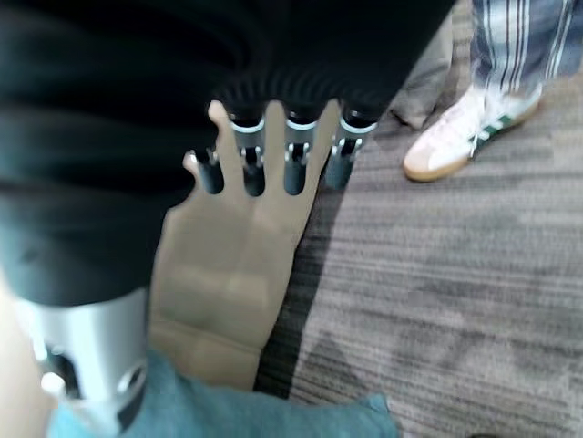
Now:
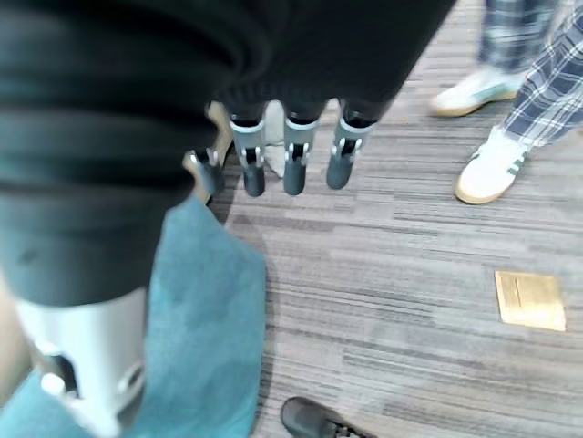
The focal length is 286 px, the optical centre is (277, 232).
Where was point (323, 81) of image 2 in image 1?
on the gripper
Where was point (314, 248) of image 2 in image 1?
[488, 212]
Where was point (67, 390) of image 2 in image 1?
on the gripper
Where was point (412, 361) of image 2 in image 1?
out of view
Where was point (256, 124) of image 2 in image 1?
on the gripper
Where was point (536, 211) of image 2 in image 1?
out of view
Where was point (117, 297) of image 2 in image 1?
on the gripper
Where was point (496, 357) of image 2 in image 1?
out of view
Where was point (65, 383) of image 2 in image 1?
on the gripper
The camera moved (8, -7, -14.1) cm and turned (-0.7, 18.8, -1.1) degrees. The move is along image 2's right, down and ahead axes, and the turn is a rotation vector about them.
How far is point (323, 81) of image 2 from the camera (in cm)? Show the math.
Same point in image 1: it moves with the camera, so can't triangulate
Depth by eye ≈ 7.5 cm
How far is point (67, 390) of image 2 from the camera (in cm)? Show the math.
Same point in image 1: it moves with the camera, so can't triangulate
Depth by eye ≈ 6.6 cm
